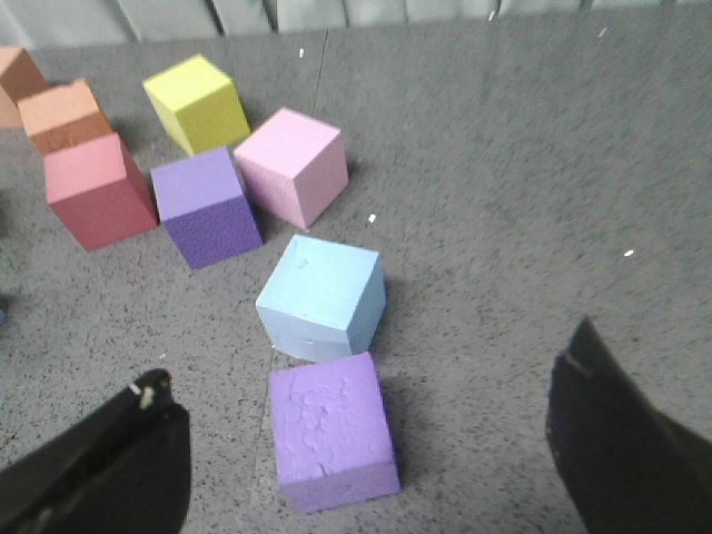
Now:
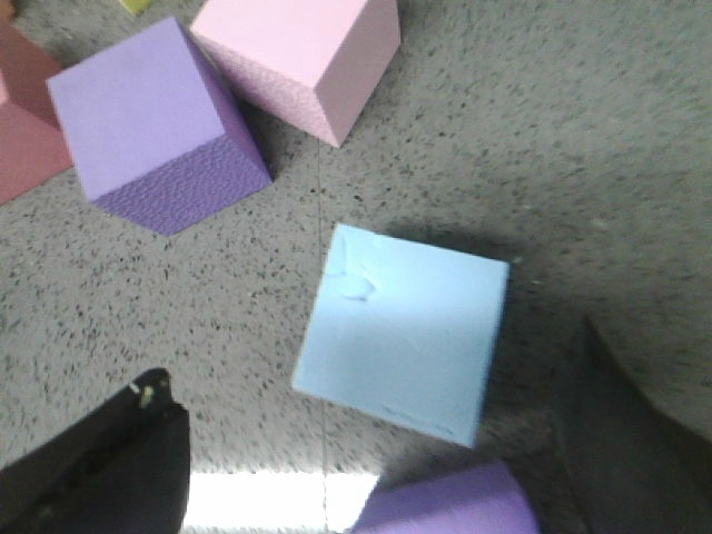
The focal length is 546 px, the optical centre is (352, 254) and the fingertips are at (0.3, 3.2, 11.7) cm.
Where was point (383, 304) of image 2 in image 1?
[311, 269]
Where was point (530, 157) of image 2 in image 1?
[414, 239]
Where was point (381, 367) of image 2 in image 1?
[305, 295]
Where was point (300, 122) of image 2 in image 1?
[285, 212]
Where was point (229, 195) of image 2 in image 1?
[236, 245]
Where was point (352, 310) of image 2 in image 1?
[294, 272]
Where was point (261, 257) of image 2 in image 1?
[248, 282]
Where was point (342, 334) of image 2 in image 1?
[287, 281]
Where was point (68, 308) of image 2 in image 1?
[118, 306]
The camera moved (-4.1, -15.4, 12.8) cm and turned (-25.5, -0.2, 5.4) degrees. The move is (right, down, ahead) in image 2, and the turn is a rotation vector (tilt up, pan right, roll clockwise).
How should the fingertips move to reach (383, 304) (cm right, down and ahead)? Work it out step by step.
In image 1: (311, 269)
Lens distortion: small
Corrected for the turn = (311, 269) rotated by (25.5, 0.2, -5.4) degrees = (299, 16)
Parallax in y = 16 - 304 = -288 px
Pixels from centre = 16 - 254 = -238 px
Depth = (focal length * move down - pixels from centre * move ahead) / parallax = (546 * (-15.4) - (-238) * 12.8) / (-288) = (-8408.4 - (-3046.4)) / (-288) = -5362 / (-288) = 18.6 cm
Right of the camera = (x - centre x) * depth / focal length = (383 - 352) * 18.6 / 546 = 1.1 cm
Down from the camera = (y - centre y) * depth / focal length = (304 - 254) * 18.6 / 546 = 1.7 cm
From the fingertips = (right, down, depth) - fingertips = (1.1, 1.7, 18.6) - (0.3, 3.2, 11.7) = (0.8, -1.5, 6.9) cm
Would the fingertips close on that exact spot? no
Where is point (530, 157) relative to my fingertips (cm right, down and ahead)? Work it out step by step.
In image 1: (414, 239)
Lens distortion: small
Corrected for the turn = (414, 239) rotated by (25.5, 0.2, -5.4) degrees = (409, -32)
Parallax in y = -32 - 157 = -189 px
Pixels from centre = -32 - 254 = -286 px
Depth = (focal length * move down - pixels from centre * move ahead) / parallax = (546 * (-15.4) - (-286) * 12.8) / (-189) = (-8408.4 - (-3660.8)) / (-189) = -4747.6 / (-189) = 25.1 cm
Right of the camera = (x - centre x) * depth / focal length = (530 - 352) * 25.1 / 546 = 8.2 cm
Down from the camera = (y - centre y) * depth / focal length = (157 - 254) * 25.1 / 546 = -4.5 cm
From the fingertips = (right, down, depth) - fingertips = (8.2, -4.5, 25.1) - (0.3, 3.2, 11.7) = (7.9, -7.7, 13.4) cm
Would the fingertips close on that exact spot? no
